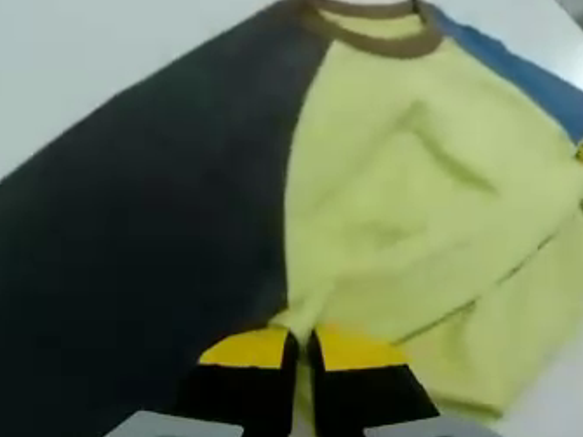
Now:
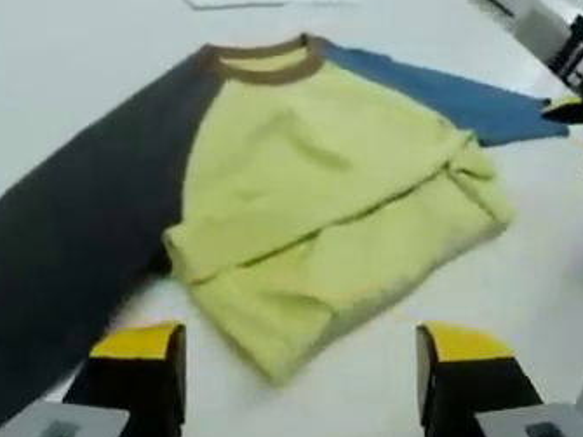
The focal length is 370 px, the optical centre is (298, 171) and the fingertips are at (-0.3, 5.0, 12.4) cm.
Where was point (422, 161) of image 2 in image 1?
[560, 185]
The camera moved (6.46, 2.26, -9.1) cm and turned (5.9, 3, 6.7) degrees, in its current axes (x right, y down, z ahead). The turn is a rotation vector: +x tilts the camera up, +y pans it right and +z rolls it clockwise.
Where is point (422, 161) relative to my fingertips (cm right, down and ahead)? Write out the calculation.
Same point in image 1: (560, 185)
Lens distortion: too large to triangulate
Depth ≈ 31.4 cm
Right of the camera ≈ 10.9 cm
Down from the camera ≈ -0.9 cm
From the fingertips = (right, down, depth) - fingertips = (10.9, -0.9, 31.4) - (-0.3, 5.0, 12.4) = (11.2, -5.9, 19.0) cm
Is that point where the fingertips would close? no
